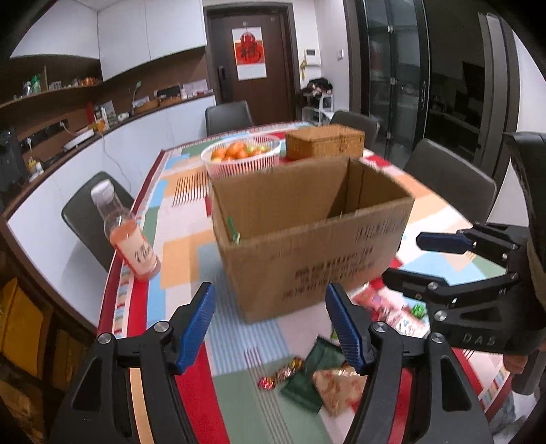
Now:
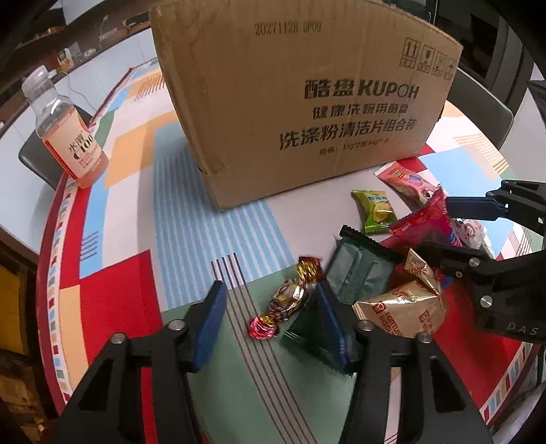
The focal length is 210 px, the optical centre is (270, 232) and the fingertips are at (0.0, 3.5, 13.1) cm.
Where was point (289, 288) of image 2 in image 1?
[285, 369]
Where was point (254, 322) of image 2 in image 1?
[264, 379]
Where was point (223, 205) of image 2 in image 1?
[251, 321]
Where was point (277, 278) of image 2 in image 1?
[279, 363]
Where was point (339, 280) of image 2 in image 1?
[312, 365]
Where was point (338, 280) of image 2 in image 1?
[311, 365]
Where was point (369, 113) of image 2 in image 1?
[336, 272]
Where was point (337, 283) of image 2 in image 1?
[311, 367]
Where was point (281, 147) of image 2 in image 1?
[283, 299]
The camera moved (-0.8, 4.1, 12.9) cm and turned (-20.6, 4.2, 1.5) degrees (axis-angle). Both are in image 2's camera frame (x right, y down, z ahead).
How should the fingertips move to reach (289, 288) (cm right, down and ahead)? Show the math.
Match in image 1: (285, 369)
Lens distortion: too large to triangulate
Estimated depth: about 12.2 cm
Right of the camera = (x - centre x) * depth / focal length = (289 - 270) * 12.2 / 210 = 1.1 cm
Down from the camera = (y - centre y) * depth / focal length = (288 - 232) * 12.2 / 210 = 3.3 cm
From the fingertips = (right, down, depth) - fingertips = (1.1, 3.3, 12.2) - (0.0, 3.5, 13.1) = (1.1, -0.2, -0.9) cm
Between the fingers? yes
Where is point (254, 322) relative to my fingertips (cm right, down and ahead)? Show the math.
Match in image 1: (264, 379)
Lens distortion: too large to triangulate
Estimated depth: about 11.9 cm
Right of the camera: about -1.0 cm
Down from the camera: about 5.4 cm
From the fingertips = (right, down, depth) - fingertips = (-1.0, 5.4, 11.9) - (0.0, 3.5, 13.1) = (-1.0, 1.9, -1.2) cm
Between the fingers? maybe
